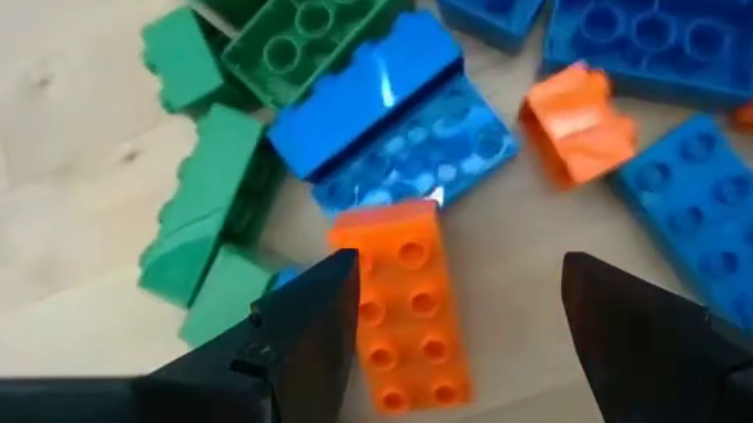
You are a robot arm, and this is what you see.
[request] how should u move the fingers to reach the orange block near (580, 135) (side, height, depth)
[reply] 1.5 inches right, 0.9 inches up, 1.7 inches forward.
[request] Is the blue block near (733, 247) inside 6 inches of the manipulator's finger tips? True or false?
[reply] True.
